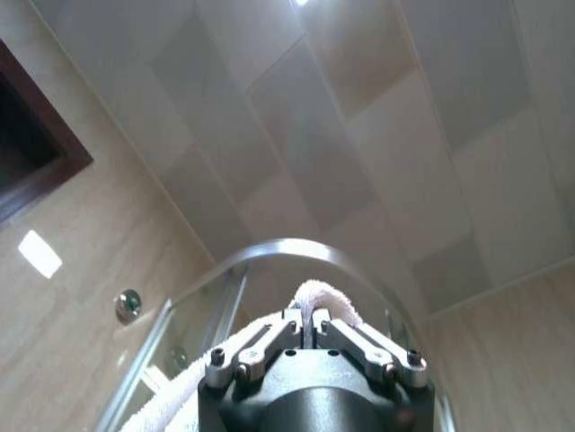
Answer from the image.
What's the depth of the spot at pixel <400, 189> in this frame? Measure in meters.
From where the picture was taken, the spot at pixel <400, 189> is about 1.24 m away.
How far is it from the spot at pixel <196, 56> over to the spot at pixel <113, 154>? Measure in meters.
From the spot at pixel <196, 56> to the spot at pixel <113, 154> it is 0.50 m.
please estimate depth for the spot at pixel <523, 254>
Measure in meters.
Along the camera's viewing axis, the spot at pixel <523, 254> is 1.26 m out.
